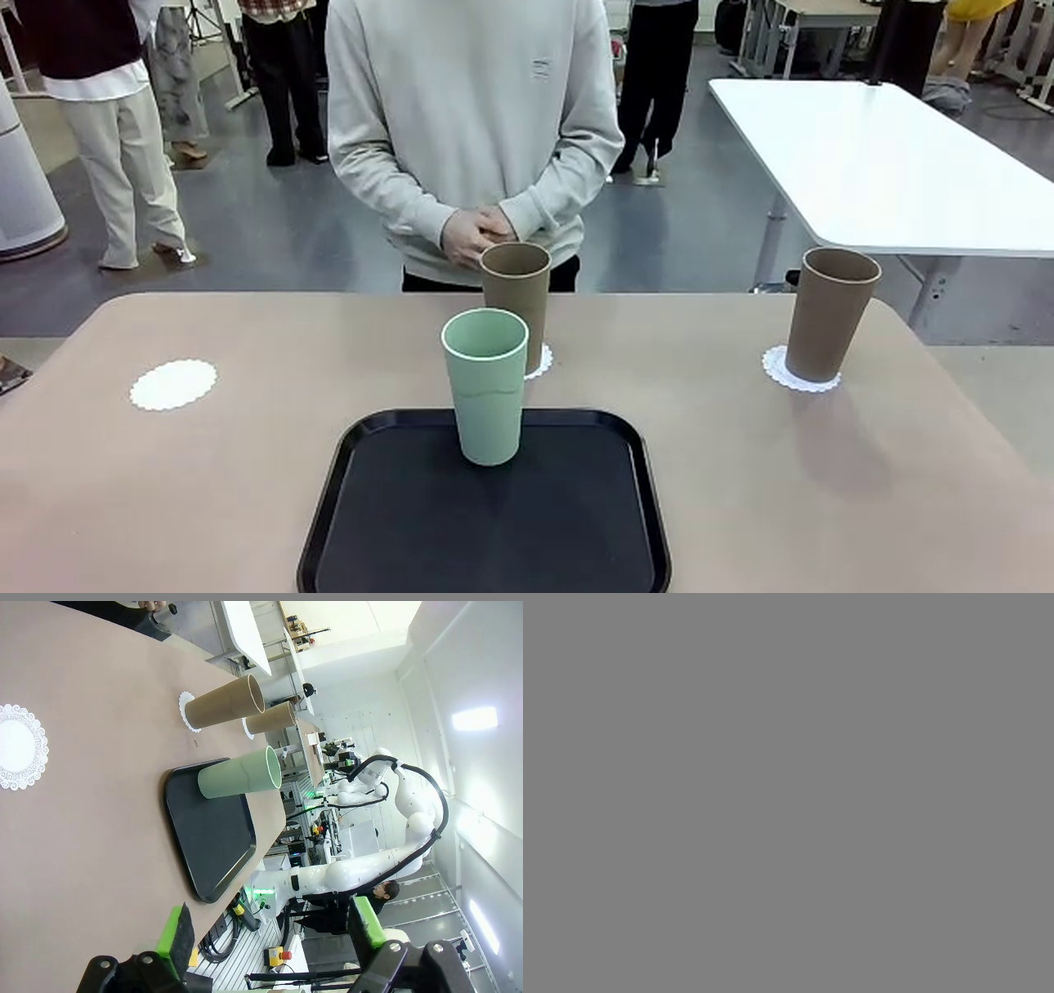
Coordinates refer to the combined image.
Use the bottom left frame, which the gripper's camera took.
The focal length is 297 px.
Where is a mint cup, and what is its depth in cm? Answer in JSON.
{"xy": [239, 772], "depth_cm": 56.1}
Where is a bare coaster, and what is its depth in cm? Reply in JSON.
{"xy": [18, 747], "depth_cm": 24.4}
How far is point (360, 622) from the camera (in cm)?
411.0
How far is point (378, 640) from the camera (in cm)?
345.5
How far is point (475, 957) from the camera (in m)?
2.45
